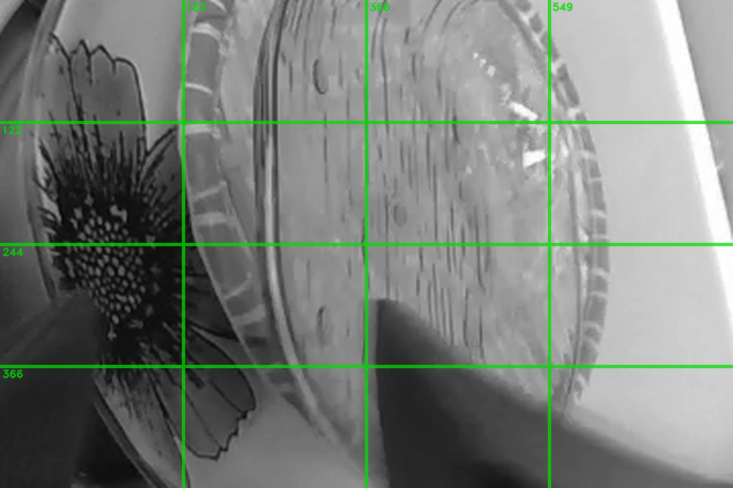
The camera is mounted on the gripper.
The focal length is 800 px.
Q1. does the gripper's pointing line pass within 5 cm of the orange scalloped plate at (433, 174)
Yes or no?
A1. no

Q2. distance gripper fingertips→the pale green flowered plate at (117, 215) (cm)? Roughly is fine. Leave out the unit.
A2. 5

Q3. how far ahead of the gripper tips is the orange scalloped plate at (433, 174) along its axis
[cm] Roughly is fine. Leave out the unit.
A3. 9

